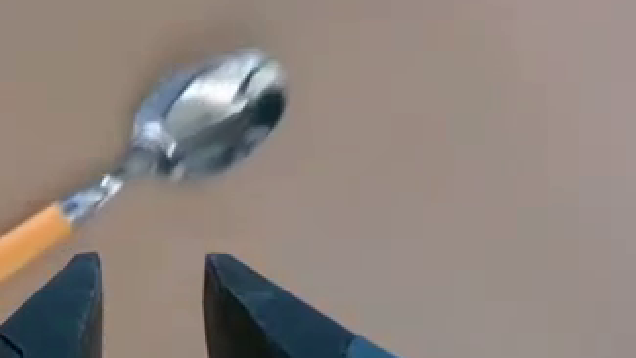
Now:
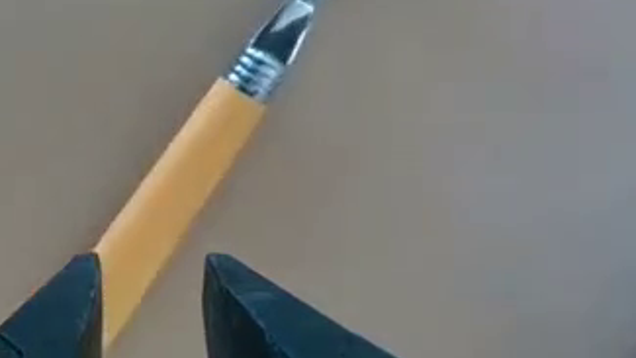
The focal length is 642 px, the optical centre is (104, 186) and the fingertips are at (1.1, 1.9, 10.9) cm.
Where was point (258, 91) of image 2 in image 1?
[75, 215]
